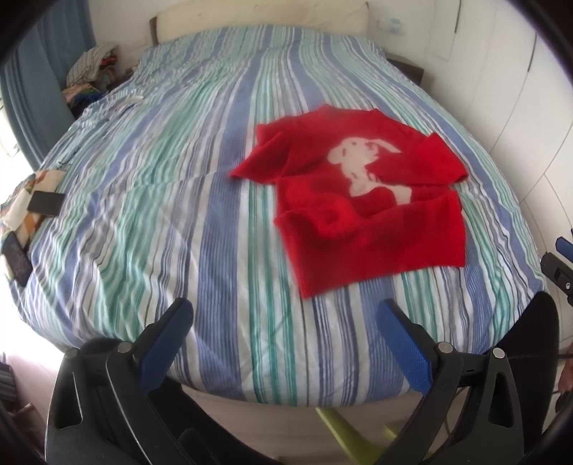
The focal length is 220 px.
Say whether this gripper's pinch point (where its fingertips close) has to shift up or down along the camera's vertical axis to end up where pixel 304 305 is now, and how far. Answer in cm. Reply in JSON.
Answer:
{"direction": "down", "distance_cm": 4.4}

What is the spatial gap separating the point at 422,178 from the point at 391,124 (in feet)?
0.571

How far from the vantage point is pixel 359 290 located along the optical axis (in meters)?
0.255

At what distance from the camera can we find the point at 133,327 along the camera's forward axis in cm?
21.1

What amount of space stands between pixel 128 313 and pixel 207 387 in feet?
0.446

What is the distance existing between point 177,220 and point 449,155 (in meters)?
0.524

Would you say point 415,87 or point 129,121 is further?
point 415,87

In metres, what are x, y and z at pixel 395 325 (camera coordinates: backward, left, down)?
(-0.086, -0.050, 0.040)

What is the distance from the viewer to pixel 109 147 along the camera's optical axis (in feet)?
1.473

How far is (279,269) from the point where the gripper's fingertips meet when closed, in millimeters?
139

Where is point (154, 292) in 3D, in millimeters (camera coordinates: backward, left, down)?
(-243, 167, 71)

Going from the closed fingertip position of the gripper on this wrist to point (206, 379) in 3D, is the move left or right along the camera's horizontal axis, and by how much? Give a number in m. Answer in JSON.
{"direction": "left", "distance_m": 0.090}

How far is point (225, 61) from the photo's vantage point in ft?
2.777

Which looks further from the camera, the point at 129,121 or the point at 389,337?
the point at 129,121

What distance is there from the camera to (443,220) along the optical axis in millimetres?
292

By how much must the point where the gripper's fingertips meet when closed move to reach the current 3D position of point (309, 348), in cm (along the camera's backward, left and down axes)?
(-8.9, -2.8, 8.7)

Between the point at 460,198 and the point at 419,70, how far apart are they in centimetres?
155.0

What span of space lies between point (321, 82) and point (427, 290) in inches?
26.54

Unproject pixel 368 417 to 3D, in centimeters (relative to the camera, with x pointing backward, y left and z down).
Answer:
(-47.1, -25.7, 55.5)

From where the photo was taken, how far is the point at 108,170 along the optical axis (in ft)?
1.282

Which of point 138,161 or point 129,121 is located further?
point 129,121

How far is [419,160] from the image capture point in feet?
1.245

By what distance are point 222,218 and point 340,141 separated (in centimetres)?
27.4

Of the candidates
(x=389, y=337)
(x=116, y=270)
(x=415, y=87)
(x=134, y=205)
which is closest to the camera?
(x=389, y=337)

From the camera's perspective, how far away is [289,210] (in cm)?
28.0

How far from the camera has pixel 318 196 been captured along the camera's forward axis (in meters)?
0.294

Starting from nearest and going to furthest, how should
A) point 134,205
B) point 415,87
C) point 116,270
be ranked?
point 116,270 → point 134,205 → point 415,87
